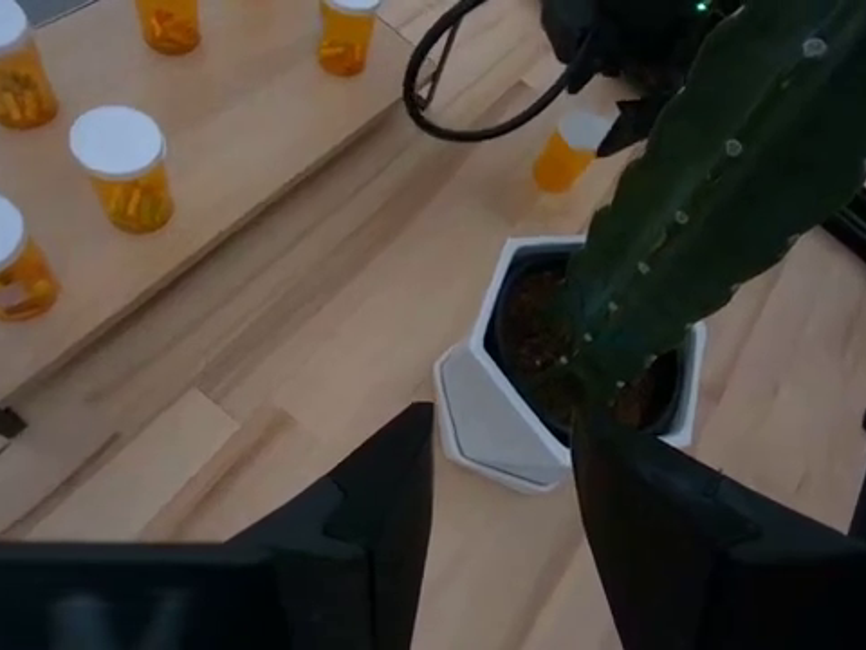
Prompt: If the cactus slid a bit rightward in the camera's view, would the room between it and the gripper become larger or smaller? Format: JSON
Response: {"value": "larger"}

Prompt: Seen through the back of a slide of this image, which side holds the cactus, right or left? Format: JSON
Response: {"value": "left"}

